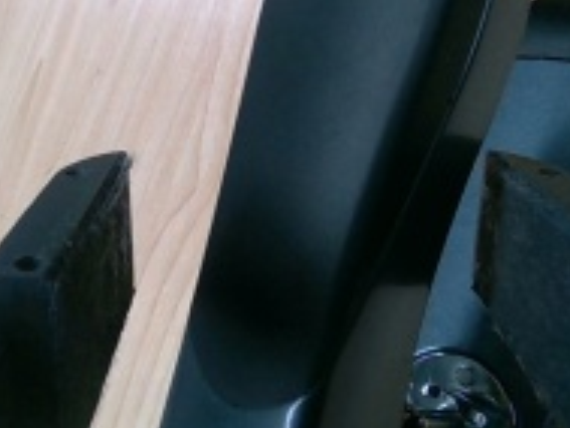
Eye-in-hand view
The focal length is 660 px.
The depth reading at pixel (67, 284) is 74 mm.
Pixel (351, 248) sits 88 mm from the camera.
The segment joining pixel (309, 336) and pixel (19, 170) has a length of 295 mm.
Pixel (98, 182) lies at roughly 91 mm from the camera.
